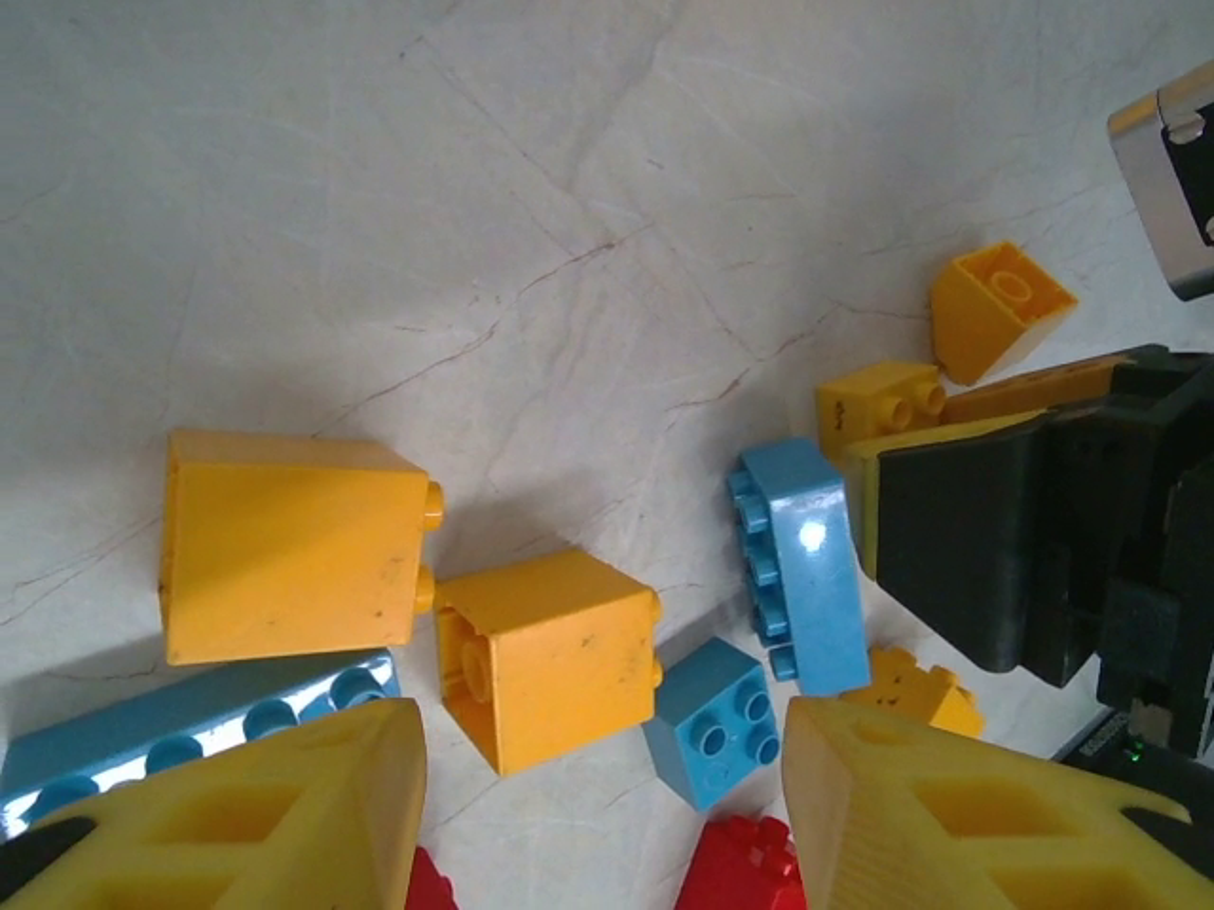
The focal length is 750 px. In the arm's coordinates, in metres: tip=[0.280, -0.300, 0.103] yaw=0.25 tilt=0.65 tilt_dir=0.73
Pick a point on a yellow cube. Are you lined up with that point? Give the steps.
Yellow cube: at (551, 668)
Where the gripper would land, going straight down: (437, 609)
Error right in the picture ≈ 0.022 m
Error up in the picture ≈ -0.016 m
Picture right, in the arm's axes = (cos(yaw), sin(yaw)) = (cos(0.25), sin(0.25)) = (0.969, 0.247)
Picture up, in the arm's axes = (-sin(yaw), cos(yaw)) = (-0.247, 0.969)
Move = error right × picture right + error up × picture up = 0.022 × (0.969, 0.247) + (-0.016) × (-0.247, 0.969) = (0.025, -0.010) m
New position = tip + move = (0.280, -0.300) + (0.025, -0.010) = (0.305, -0.310) m
Length of the move = √(0.025² + (-0.010)²) = 0.027 m
Lined up (within 0.02 m)? 0.027 ≥ 0.02, so no
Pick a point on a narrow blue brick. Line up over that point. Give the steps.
Narrow blue brick: at (220, 709)
Where the gripper would land, going straight down: (437, 609)
Error right in the picture ≈ -0.036 m
Error up in the picture ≈ -0.015 m
Picture right, in the arm's axes = (cos(yaw), sin(yaw)) = (cos(0.25), sin(0.25)) = (0.969, 0.247)
Picture up, in the arm's axes = (-sin(yaw), cos(yaw)) = (-0.247, 0.969)
Move = error right × picture right + error up × picture up = -0.036 × (0.969, 0.247) + (-0.015) × (-0.247, 0.969) = (-0.031, -0.023) m
New position = tip + move = (0.280, -0.300) + (-0.031, -0.023) = (0.249, -0.323) m
Length of the move = √((-0.031)² + (-0.023)²) = 0.039 m
Lined up to begin with (within 0.02 m)? 0.039 ≥ 0.02, so no
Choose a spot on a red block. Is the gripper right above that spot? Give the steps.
Red block: at (744, 863)
Where the gripper would land, going straight down: (437, 609)
Error right in the picture ≈ 0.093 m
Error up in the picture ≈ -0.103 m
Picture right, in the arm's axes = (cos(yaw), sin(yaw)) = (cos(0.25), sin(0.25)) = (0.969, 0.247)
Picture up, in the arm's axes = (-sin(yaw), cos(yaw)) = (-0.247, 0.969)
Move = error right × picture right + error up × picture up = 0.093 × (0.969, 0.247) + (-0.103) × (-0.247, 0.969) = (0.116, -0.077) m
New position = tip + move = (0.280, -0.300) + (0.116, -0.077) = (0.396, -0.377) m
Length of the move = √(0.116² + (-0.077)²) = 0.139 m
Lined up (within 0.02 m)? 0.139 ≥ 0.02, so no
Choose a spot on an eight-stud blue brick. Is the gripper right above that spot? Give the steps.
Eight-stud blue brick: at (786, 488)
Where the gripper would land, going straight down: (437, 609)
Error right in the picture ≈ 0.091 m
Error up in the picture ≈ 0.012 m
Picture right, in the arm's axes = (cos(yaw), sin(yaw)) = (cos(0.25), sin(0.25)) = (0.969, 0.247)
Picture up, in the arm's axes = (-sin(yaw), cos(yaw)) = (-0.247, 0.969)
Move = error right × picture right + error up × picture up = 0.091 × (0.969, 0.247) + 0.012 × (-0.247, 0.969) = (0.085, 0.034) m
New position = tip + move = (0.280, -0.300) + (0.085, 0.034) = (0.365, -0.266) m
Length of the move = √(0.085² + 0.034²) = 0.092 m
Lined up (within 0.02 m)? 0.092 ≥ 0.02, so no
